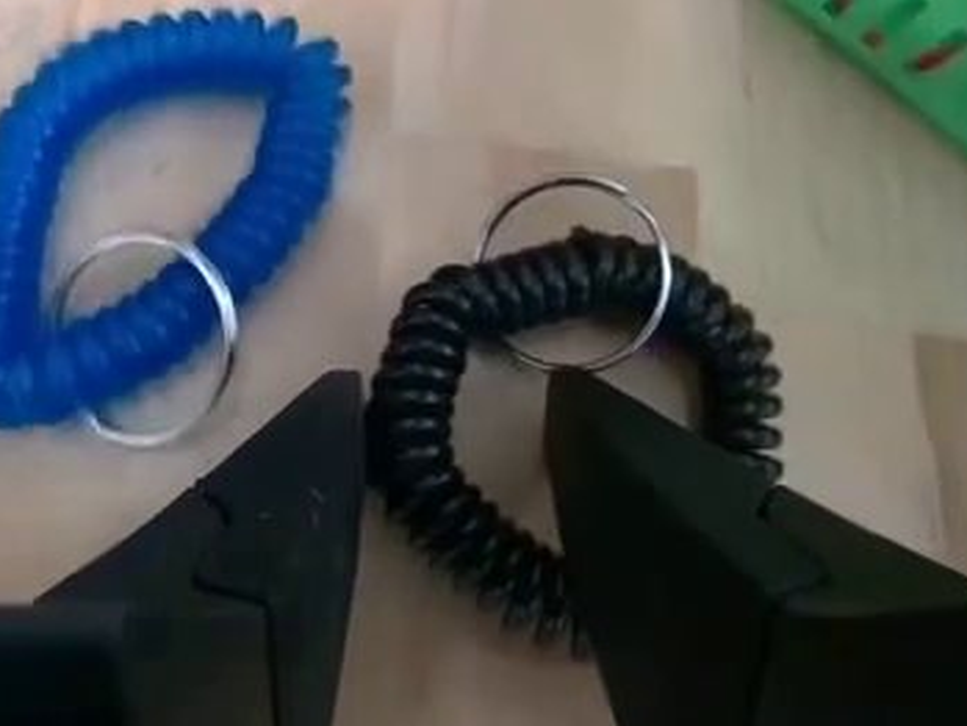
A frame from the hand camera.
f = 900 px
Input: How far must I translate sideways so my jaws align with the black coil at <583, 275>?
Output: The lateral shift required before the jaws line up with the black coil at <583, 275> is 1.2 cm to the right.
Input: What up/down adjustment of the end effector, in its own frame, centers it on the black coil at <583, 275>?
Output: On the wrist cam picture, the black coil at <583, 275> is away from where the fingers aim, vertically, by 2.0 cm up.
